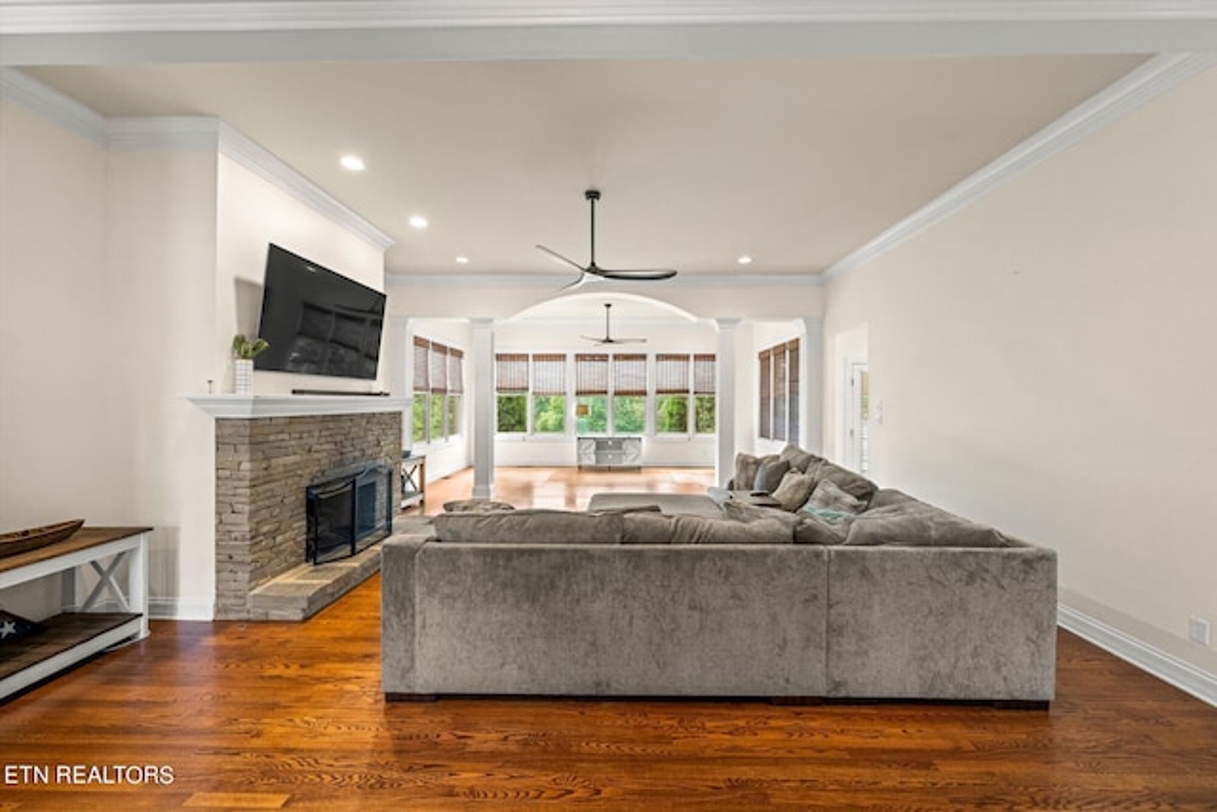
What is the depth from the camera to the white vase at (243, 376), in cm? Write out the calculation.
Edge pixels: (243, 358), (243, 395)
Real size across the line of sight ≈ 22.5 cm
Size in pixels = 395 - 358 = 37 px
Focal length ≈ 600 px
Depth = focal length × real size / size in pixels = 600 × 22.5 / 37 = 364.9 cm
